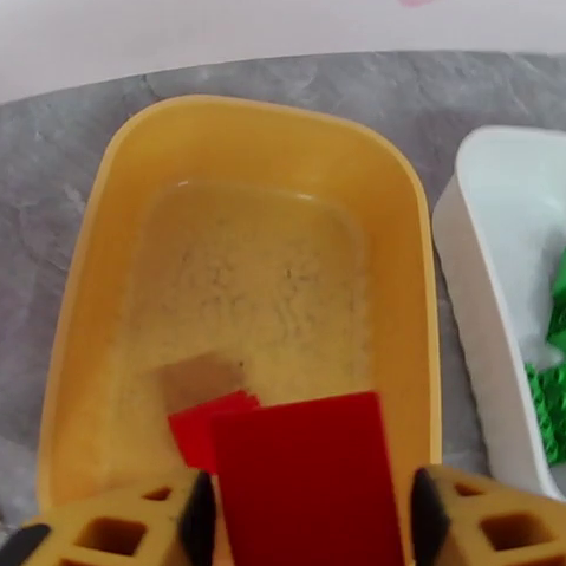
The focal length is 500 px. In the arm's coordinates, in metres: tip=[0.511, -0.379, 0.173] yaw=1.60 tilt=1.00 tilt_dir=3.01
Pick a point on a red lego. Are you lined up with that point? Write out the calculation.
Red lego: pixel (305, 487)
Going straight down, the gripper lands at: (327, 487)
Error right in the image ≈ -0.008 m
Error up in the image ≈ -0.001 m
Image right, in the arm's axes = (cos(yaw), sin(yaw)) = (cos(1.60), sin(1.60)) = (-0.029, 1.000)
Image up, in the arm's axes = (-sin(yaw), cos(yaw)) = (-1.000, -0.029)
Move = error right × image right + error up × image up = -0.008 × (-0.029, 1.000) + (-0.001) × (-1.000, -0.029) = (0.001, -0.008) m
New position = tip + move = (0.511, -0.379) + (0.001, -0.008) = (0.512, -0.387) m
Length of the move = √(0.001² + (-0.008)²) = 0.008 m
Lined up (within 0.02 m)? 0.008 < 0.02, so yes
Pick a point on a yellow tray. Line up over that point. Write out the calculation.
Yellow tray: pixel (95, 227)
Going straight down, the gripper lands at: (327, 487)
Error right in the image ≈ -0.078 m
Error up in the image ≈ 0.104 m
Image right, in the arm's axes = (cos(yaw), sin(yaw)) = (cos(1.60), sin(1.60)) = (-0.029, 1.000)
Image up, in the arm's axes = (-sin(yaw), cos(yaw)) = (-1.000, -0.029)
Move = error right × image right + error up × image up = -0.078 × (-0.029, 1.000) + 0.104 × (-1.000, -0.029) = (-0.102, -0.081) m
New position = tip + move = (0.511, -0.379) + (-0.102, -0.081) = (0.409, -0.460) m
Length of the move = √((-0.102)² + (-0.081)²) = 0.130 m
Lined up to begin with (within 0.02 m)? 0.130 ≥ 0.02, so no
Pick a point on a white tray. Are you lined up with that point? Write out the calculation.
White tray: pixel (494, 169)
Going straight down, the gripper lands at: (327, 487)
Error right in the image ≈ 0.156 m
Error up in the image ≈ 0.199 m
Image right, in the arm's axes = (cos(yaw), sin(yaw)) = (cos(1.60), sin(1.60)) = (-0.029, 1.000)
Image up, in the arm's axes = (-sin(yaw), cos(yaw)) = (-1.000, -0.029)
Move = error right × image right + error up × image up = 0.156 × (-0.029, 1.000) + 0.199 × (-1.000, -0.029) = (-0.204, 0.150) m
New position = tip + move = (0.511, -0.379) + (-0.204, 0.150) = (0.307, -0.229) m
Length of the move = √((-0.204)² + 0.150²) = 0.253 m
Lined up (within 0.02 m)? 0.253 ≥ 0.02, so no
